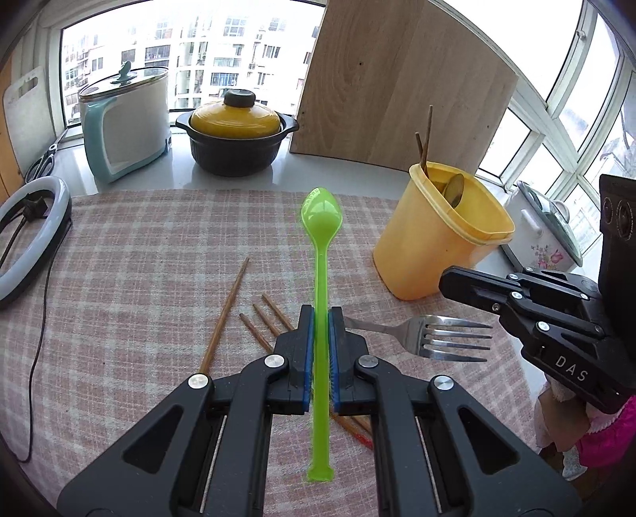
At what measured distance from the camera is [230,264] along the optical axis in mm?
245

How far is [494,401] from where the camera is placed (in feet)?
0.690

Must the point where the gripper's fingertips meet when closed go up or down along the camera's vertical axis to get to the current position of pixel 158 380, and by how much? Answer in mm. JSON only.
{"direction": "down", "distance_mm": 71}

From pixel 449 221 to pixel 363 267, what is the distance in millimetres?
133

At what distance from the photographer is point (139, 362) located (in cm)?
15.4

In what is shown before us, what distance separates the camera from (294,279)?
25.7 centimetres

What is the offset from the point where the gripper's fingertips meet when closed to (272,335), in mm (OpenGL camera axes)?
(-41, -40, -81)

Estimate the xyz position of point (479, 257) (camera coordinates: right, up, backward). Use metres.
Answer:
(0.167, -0.004, -0.216)

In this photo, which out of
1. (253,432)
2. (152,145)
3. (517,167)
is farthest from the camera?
(517,167)

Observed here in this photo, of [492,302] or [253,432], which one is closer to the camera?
[253,432]

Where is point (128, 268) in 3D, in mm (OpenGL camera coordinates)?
(-199, -15, -201)

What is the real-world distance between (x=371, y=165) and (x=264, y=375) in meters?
0.487

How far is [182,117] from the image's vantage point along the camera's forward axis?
284mm

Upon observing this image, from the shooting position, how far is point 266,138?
11.41 inches

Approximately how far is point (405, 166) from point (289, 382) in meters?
0.537

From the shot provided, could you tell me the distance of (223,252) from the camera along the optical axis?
25.1 cm

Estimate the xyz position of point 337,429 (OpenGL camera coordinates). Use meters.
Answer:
(0.016, -0.150, -0.170)

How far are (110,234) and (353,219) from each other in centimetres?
32.6

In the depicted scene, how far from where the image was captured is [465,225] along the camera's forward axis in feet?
0.569

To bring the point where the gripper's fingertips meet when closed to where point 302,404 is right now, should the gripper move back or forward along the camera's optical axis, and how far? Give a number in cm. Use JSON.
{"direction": "back", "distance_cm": 6.6}

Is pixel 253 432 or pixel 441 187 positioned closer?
pixel 253 432

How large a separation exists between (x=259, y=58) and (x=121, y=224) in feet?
1.308

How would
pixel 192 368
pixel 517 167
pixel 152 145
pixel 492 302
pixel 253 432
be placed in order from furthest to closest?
pixel 517 167
pixel 152 145
pixel 192 368
pixel 492 302
pixel 253 432

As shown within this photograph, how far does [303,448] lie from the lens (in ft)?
0.495

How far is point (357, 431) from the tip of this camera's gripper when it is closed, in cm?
13.1

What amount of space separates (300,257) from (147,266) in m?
0.171

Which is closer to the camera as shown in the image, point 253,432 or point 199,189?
point 253,432
